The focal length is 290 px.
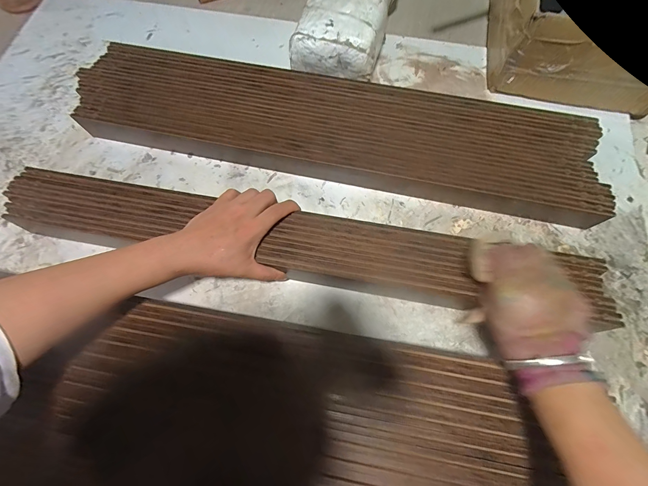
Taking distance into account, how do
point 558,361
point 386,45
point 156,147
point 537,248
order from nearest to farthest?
1. point 558,361
2. point 537,248
3. point 156,147
4. point 386,45

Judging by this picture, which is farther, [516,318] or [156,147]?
[156,147]

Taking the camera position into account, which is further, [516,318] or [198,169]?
[198,169]

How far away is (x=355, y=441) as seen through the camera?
0.944ft

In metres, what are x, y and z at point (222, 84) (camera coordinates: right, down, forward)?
(-0.154, -0.241, 0.446)

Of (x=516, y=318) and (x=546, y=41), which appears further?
(x=546, y=41)

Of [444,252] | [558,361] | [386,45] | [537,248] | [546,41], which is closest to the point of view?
[558,361]

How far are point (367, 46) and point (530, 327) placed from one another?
0.39 metres

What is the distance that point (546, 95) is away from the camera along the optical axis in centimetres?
47.6

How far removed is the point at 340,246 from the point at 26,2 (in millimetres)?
882

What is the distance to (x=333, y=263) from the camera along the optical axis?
1.154 ft

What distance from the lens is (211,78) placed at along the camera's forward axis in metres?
0.45

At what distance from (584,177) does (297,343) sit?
1.375ft

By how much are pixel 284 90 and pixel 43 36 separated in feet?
1.77

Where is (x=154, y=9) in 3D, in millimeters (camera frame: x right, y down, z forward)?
(-341, -469, 593)

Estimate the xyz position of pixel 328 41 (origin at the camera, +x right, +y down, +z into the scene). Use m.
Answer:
(0.005, -0.272, 0.399)

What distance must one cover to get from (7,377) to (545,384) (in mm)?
454

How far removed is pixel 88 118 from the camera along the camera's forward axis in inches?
17.54

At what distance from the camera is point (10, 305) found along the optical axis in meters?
0.25

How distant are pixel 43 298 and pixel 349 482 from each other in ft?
1.06

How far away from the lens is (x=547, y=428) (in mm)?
240

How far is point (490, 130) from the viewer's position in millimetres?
409

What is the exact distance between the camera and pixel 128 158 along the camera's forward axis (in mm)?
467
